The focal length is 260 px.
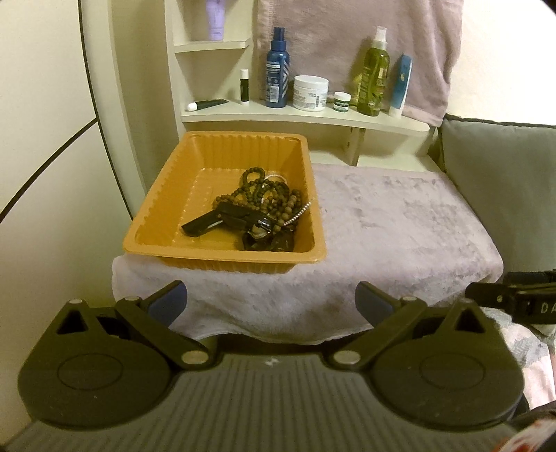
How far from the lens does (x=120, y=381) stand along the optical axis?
4.3cm

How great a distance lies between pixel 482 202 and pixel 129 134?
0.759 meters

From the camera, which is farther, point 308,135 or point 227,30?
point 308,135

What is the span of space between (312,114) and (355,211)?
18.9 cm

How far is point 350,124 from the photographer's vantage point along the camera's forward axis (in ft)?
1.386

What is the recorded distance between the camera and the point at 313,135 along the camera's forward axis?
0.532 m

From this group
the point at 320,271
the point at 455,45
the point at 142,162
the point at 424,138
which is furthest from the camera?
the point at 142,162

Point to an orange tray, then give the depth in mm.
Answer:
[167, 195], 329 mm

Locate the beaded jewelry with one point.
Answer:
(268, 198)

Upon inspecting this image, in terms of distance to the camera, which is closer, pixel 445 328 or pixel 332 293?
pixel 445 328

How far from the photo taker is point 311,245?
0.257 m

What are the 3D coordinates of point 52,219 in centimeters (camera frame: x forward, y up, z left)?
(33.9, 0.3, 39.1)

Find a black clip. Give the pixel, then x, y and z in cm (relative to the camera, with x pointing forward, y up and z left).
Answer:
[209,223], at (32.7, -0.3, 8.1)

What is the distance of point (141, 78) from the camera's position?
44.0cm

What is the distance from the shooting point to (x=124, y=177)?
570 millimetres

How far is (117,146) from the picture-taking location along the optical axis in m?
0.509

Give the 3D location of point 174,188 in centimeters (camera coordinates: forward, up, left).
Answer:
(35.0, 4.7, 13.9)

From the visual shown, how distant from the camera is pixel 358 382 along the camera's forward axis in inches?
1.89

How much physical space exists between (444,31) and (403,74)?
15.5 cm

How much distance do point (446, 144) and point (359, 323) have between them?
0.437 metres
